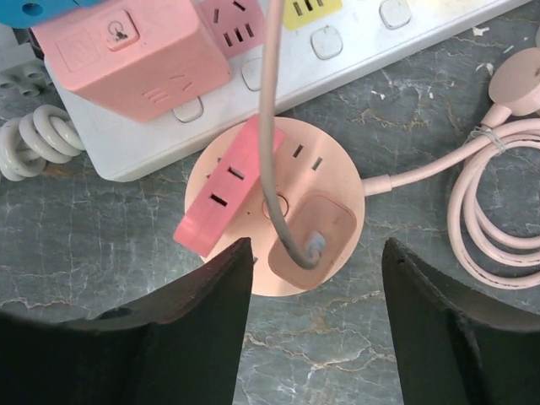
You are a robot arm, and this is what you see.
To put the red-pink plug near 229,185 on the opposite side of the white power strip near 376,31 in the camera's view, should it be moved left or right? right
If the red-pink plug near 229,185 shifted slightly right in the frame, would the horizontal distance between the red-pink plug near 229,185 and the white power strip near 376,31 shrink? yes
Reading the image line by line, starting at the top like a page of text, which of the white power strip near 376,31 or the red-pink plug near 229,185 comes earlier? the white power strip
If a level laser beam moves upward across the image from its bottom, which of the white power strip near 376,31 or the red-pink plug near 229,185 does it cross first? the red-pink plug
